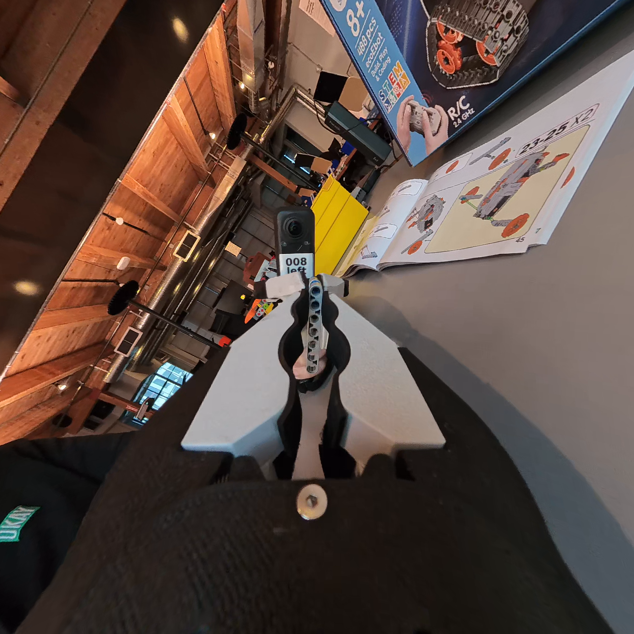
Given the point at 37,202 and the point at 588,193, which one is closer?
the point at 588,193

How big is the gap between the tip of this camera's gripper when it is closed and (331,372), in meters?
0.15

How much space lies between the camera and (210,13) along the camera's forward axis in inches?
96.63

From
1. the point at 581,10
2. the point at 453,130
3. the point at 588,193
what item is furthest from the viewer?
the point at 453,130

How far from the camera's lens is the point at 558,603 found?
0.04 m

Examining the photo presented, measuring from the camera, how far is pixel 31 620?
0.04 meters

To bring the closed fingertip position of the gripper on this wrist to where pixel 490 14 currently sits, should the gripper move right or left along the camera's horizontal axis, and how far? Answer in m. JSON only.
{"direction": "right", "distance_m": 0.124}

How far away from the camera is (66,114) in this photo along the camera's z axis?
231.4 centimetres

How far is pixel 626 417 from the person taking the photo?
0.08 metres

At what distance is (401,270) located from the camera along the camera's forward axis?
260mm

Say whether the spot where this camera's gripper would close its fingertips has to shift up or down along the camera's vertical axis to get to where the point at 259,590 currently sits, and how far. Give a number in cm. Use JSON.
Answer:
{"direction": "down", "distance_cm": 5.5}

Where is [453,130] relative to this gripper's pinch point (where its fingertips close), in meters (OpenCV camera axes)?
(0.135, -0.170, 0.108)

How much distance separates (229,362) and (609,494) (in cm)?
11.5

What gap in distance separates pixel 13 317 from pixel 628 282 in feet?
12.44

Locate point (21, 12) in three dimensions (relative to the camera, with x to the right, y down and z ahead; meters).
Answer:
(-2.338, -2.411, 2.103)

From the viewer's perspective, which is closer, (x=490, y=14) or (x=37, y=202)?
(x=490, y=14)

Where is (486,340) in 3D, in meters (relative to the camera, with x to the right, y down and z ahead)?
(0.084, 0.012, 0.133)

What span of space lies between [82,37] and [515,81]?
3.69m

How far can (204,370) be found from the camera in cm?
8.5

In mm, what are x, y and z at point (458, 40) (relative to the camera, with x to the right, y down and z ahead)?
(113, -220, 212)

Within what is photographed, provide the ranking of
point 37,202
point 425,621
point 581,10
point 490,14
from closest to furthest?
point 425,621 < point 581,10 < point 490,14 < point 37,202

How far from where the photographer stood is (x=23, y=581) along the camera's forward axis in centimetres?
22.7

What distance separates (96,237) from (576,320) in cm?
580.7

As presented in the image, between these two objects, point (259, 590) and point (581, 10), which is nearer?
point (259, 590)

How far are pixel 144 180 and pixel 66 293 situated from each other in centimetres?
232.6

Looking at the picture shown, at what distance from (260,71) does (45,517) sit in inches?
244.33

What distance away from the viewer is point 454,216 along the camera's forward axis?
0.22 meters
